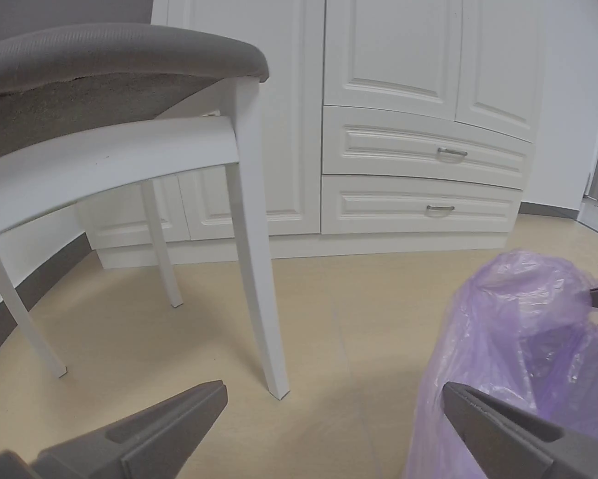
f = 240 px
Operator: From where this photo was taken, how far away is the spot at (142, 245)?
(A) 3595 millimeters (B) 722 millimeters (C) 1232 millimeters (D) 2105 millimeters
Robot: (B)
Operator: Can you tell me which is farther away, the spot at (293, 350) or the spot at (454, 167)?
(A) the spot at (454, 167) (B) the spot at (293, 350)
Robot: (A)
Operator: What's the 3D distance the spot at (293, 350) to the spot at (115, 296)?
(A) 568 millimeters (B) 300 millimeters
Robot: (A)
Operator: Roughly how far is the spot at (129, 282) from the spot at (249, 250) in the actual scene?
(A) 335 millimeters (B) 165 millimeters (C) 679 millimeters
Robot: (C)
